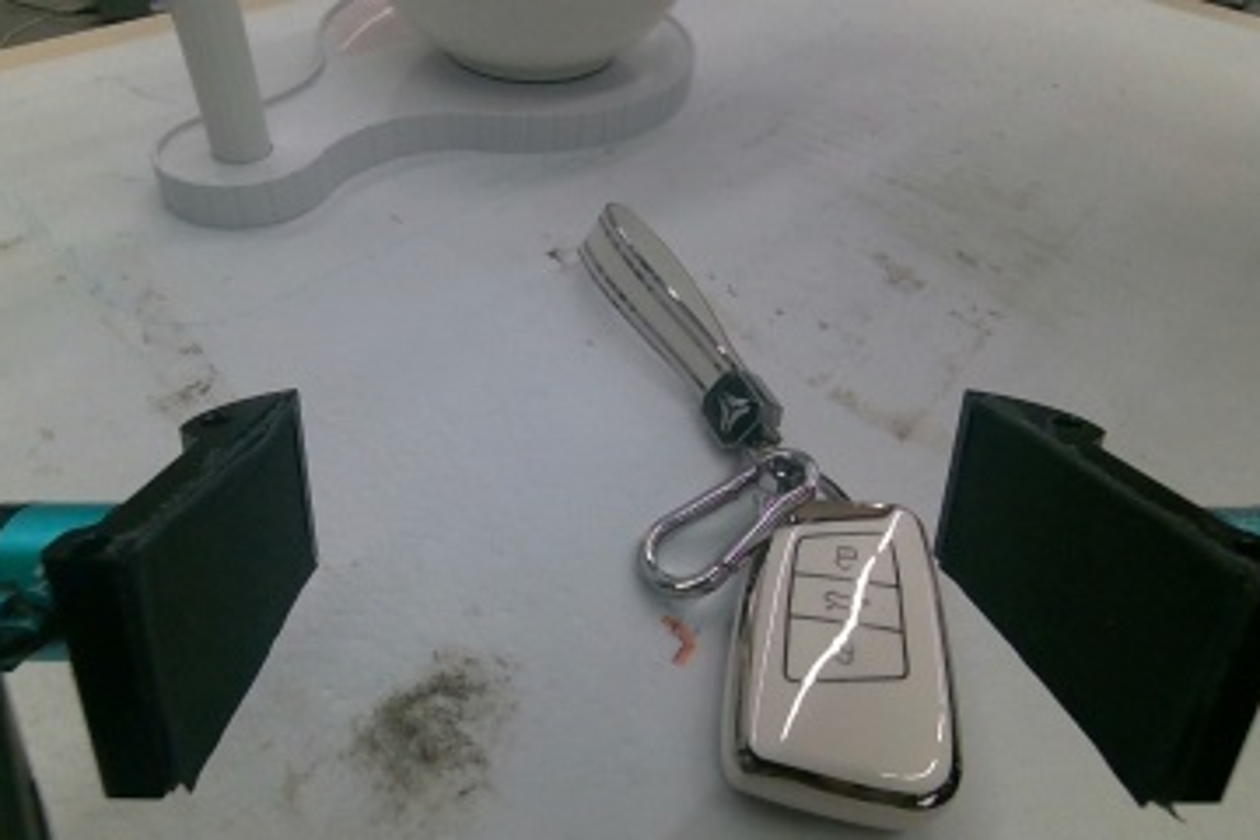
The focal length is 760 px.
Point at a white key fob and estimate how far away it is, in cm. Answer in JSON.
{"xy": [838, 715], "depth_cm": 13.7}
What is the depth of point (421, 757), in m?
0.143
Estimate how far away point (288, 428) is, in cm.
9.6
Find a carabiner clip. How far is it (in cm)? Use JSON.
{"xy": [785, 477], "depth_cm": 17.4}
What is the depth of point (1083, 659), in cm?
7.9
